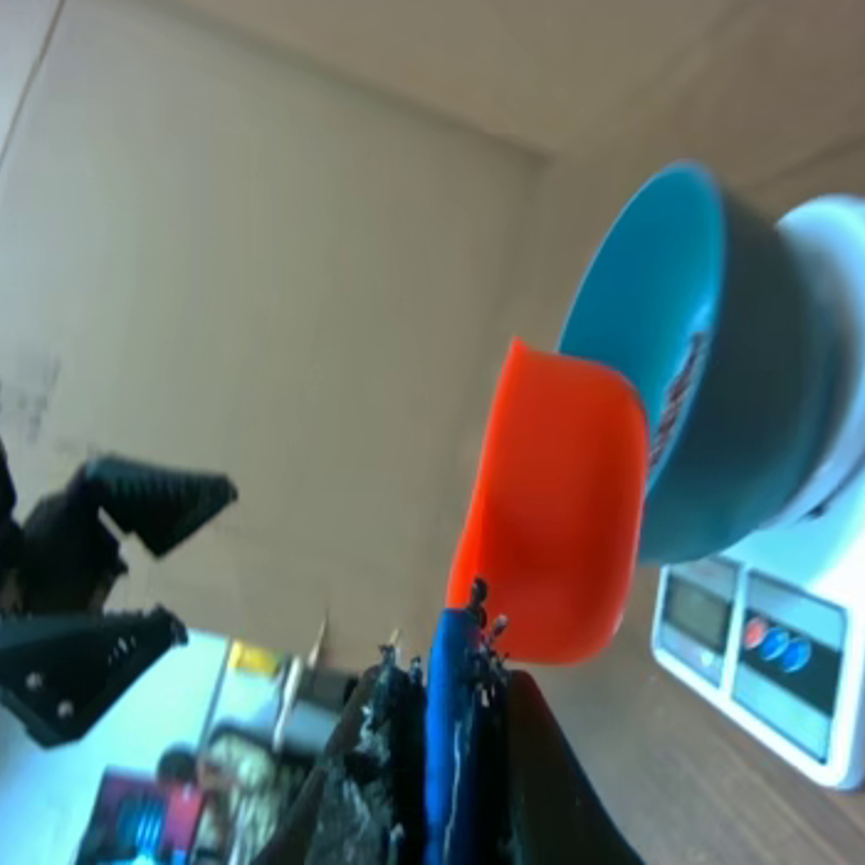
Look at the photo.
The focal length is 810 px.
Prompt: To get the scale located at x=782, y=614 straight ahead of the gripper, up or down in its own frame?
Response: down

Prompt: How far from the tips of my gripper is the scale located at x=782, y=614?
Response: 0.250 meters

